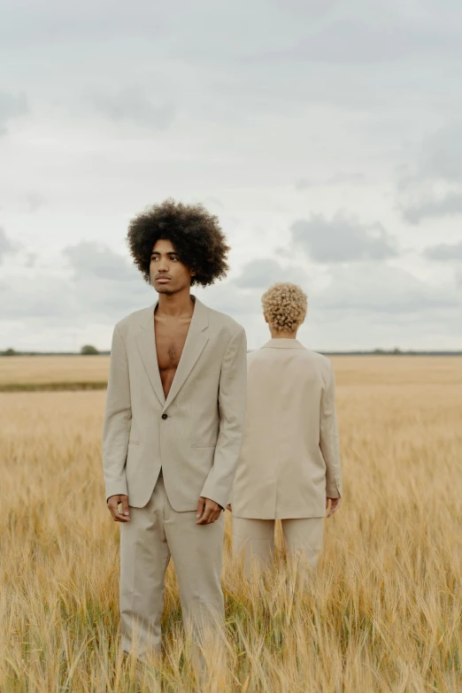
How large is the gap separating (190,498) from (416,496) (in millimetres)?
3487

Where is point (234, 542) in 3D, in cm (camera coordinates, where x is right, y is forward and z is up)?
(2, 381, -100)

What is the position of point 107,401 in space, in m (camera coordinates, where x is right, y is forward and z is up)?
(-0.51, 3.07, -0.23)

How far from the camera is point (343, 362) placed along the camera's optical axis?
63344 mm

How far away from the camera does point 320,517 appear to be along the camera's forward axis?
12.3 ft

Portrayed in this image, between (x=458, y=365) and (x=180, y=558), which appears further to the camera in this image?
(x=458, y=365)

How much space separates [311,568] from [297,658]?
27.6 inches

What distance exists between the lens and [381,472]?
7.32 meters

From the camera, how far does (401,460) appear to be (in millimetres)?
8148

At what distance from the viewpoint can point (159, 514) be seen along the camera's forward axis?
114 inches

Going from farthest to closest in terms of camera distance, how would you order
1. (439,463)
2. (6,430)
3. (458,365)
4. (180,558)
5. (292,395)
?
(458,365)
(6,430)
(439,463)
(292,395)
(180,558)

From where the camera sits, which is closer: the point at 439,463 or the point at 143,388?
the point at 143,388

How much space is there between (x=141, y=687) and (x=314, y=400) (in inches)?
62.2

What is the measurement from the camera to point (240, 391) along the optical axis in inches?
116

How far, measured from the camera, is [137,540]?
2.91 metres

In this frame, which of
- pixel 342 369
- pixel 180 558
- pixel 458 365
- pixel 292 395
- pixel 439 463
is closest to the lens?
pixel 180 558

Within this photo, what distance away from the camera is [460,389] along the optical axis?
2456 centimetres

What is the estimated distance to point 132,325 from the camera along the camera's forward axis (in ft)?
9.84

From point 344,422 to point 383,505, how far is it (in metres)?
6.33

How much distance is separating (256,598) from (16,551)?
1848 mm

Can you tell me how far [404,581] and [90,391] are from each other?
26751mm

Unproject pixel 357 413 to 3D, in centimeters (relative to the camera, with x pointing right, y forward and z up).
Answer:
(231, 1370, -123)
